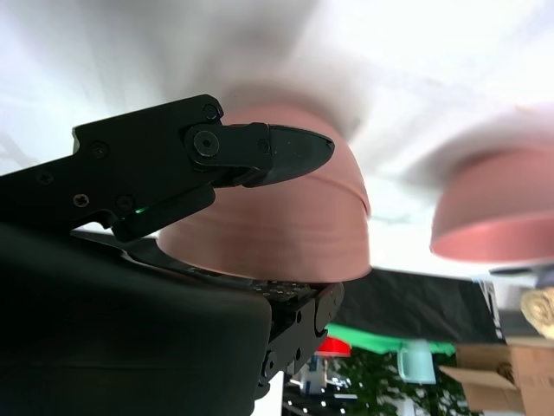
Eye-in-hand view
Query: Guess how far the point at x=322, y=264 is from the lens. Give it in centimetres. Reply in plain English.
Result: Relative to the camera, the point at x=322, y=264 sits at a depth of 13.9 centimetres.
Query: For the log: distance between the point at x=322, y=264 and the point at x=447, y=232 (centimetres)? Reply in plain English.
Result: The segment joining the point at x=322, y=264 and the point at x=447, y=232 has a length of 12.0 centimetres.
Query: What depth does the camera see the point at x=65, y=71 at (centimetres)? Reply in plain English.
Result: From the lens, the point at x=65, y=71 is about 18.9 centimetres away.
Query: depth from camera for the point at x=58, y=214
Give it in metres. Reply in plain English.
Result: From the lens, the point at x=58, y=214 is about 0.066 metres away.
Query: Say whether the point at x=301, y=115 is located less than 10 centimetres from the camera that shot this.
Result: nope
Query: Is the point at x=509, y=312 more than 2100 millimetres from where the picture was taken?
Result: nope
